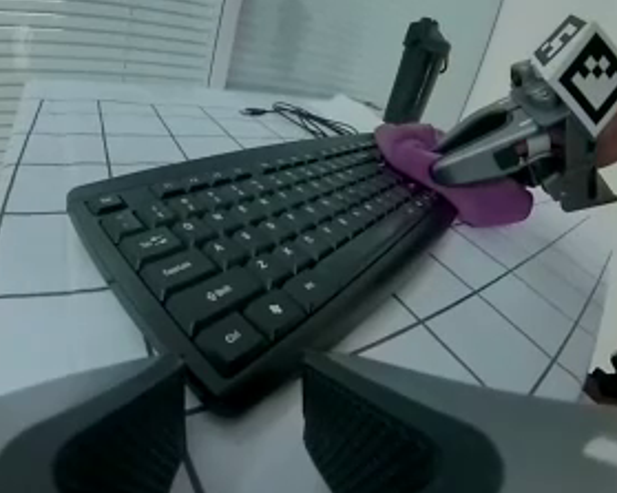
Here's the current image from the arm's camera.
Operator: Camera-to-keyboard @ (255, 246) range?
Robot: The keyboard @ (255, 246) has a depth from the camera of 16.5cm.
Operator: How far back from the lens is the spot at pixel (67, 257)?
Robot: Relative to the camera, the spot at pixel (67, 257) sits at a depth of 14.1cm.
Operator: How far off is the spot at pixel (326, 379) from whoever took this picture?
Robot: Looking through the camera, the spot at pixel (326, 379) is about 8.9cm away.
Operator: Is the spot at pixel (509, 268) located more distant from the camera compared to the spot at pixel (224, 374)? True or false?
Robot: true
